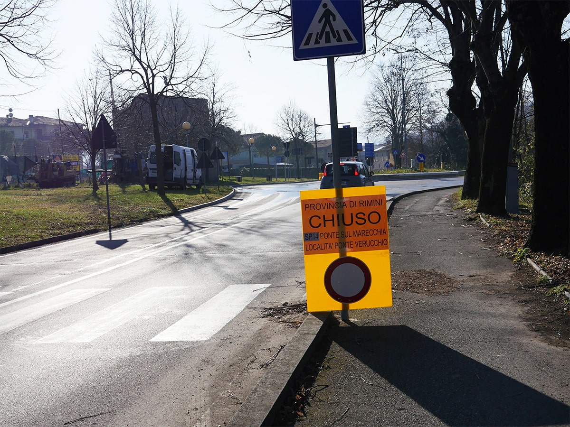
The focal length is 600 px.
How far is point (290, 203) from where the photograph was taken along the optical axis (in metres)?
25.4

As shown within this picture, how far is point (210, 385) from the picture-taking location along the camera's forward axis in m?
4.34

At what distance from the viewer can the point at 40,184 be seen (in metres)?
42.2

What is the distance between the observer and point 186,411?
3.85 meters

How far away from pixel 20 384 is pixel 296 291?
3.77 meters

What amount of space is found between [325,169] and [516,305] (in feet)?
53.1

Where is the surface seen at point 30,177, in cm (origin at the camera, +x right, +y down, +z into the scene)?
(-2107, -301, 4944)

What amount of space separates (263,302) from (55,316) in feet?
7.72

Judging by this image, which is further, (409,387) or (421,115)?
(421,115)

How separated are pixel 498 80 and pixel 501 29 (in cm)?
244

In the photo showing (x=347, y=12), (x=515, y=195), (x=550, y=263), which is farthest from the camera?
(x=515, y=195)

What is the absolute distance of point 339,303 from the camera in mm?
5656

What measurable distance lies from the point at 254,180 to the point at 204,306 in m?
52.6

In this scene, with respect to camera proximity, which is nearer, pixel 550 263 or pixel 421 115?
pixel 550 263

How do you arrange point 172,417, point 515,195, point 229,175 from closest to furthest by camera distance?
point 172,417 → point 515,195 → point 229,175

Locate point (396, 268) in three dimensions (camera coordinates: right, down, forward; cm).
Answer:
(165, 82, 882)

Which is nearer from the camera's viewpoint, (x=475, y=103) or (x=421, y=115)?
(x=475, y=103)

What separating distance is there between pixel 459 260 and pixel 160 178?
23.8 meters

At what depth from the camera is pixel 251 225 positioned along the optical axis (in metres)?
17.1

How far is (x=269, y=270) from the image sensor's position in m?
9.38

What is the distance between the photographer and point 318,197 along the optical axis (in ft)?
18.4

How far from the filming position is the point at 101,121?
59.9 feet

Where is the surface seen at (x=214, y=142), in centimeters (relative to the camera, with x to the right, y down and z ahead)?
(-709, -714, 6003)
